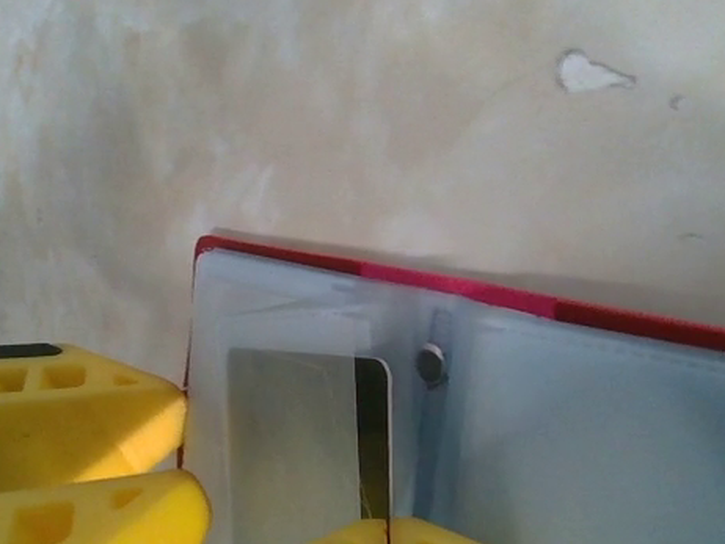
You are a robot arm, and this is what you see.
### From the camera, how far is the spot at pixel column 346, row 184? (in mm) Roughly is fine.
It's about 124 mm away.

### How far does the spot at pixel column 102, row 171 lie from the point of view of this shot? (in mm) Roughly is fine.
The camera is 208 mm from the spot at pixel column 102, row 171.

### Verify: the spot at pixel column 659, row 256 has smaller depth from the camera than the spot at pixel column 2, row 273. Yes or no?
yes

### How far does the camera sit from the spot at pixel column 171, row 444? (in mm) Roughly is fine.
Around 154 mm.

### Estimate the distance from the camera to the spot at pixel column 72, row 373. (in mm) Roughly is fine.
153 mm, roughly.

